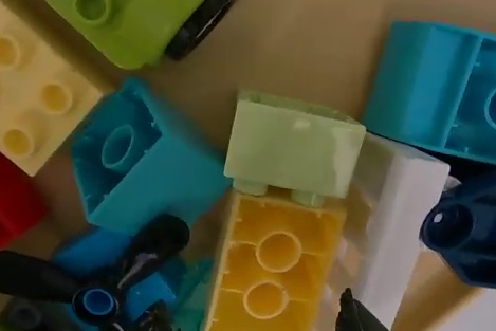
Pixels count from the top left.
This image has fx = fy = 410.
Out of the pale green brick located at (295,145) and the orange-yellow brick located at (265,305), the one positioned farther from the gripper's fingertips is the pale green brick.
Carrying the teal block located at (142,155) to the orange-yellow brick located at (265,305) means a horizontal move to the right in the frame.
